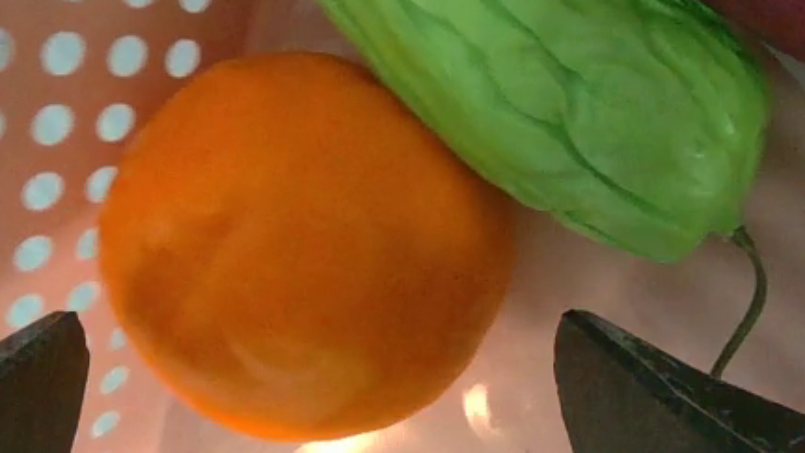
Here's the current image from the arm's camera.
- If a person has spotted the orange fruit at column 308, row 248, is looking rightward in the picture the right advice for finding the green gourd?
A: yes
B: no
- A
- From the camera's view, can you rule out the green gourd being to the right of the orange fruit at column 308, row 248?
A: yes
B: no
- B
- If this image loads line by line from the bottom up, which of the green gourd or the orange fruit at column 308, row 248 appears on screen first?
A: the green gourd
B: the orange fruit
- B
